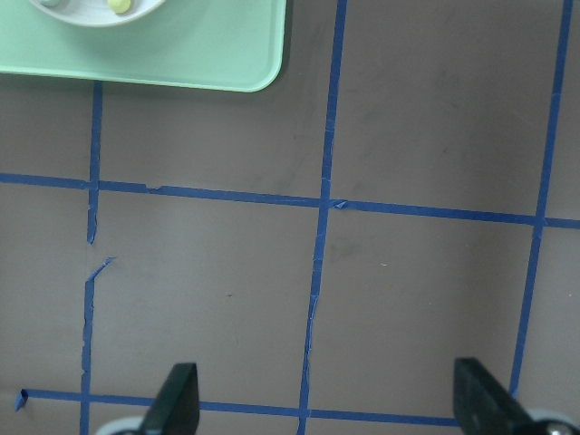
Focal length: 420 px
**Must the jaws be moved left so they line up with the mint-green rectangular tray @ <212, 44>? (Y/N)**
Y

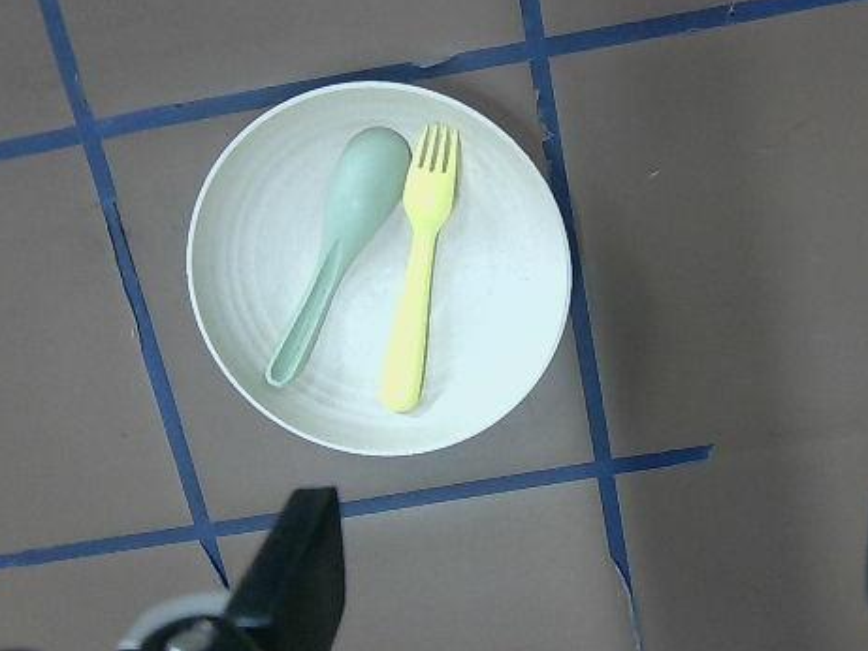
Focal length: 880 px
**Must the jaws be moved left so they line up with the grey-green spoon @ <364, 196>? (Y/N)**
Y

